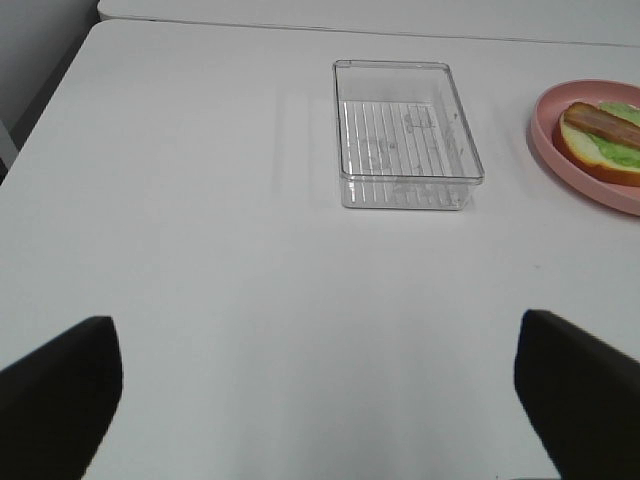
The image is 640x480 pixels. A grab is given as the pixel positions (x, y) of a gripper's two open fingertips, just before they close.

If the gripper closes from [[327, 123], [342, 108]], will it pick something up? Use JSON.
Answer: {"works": false, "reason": "finger_hits_object"}

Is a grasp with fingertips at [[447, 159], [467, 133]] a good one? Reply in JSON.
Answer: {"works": false, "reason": "slips"}

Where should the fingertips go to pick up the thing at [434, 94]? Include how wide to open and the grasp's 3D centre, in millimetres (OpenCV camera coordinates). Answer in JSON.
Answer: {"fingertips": [[432, 143], [482, 148]], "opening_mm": 52, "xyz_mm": [146, -75, 518]}

